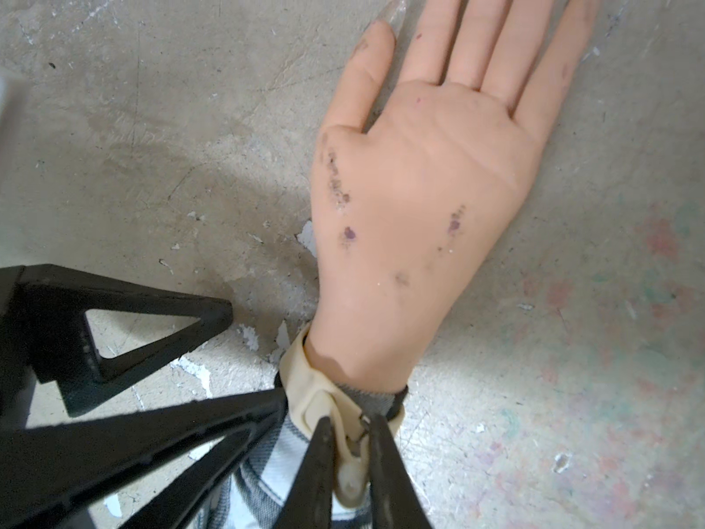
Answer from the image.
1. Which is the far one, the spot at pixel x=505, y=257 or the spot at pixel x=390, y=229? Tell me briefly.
The spot at pixel x=505, y=257 lies farther out.
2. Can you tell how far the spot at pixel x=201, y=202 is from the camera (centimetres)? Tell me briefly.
Depth: 17 cm.
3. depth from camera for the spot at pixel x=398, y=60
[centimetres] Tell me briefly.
It's 15 cm away.
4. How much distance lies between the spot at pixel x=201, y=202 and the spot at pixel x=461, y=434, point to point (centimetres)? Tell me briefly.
approx 18 cm
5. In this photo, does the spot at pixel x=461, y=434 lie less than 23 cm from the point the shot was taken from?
yep
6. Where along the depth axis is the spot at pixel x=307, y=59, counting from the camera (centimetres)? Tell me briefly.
It's roughly 16 cm from the lens.
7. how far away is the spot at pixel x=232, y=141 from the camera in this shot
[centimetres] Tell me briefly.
It's about 16 cm away.
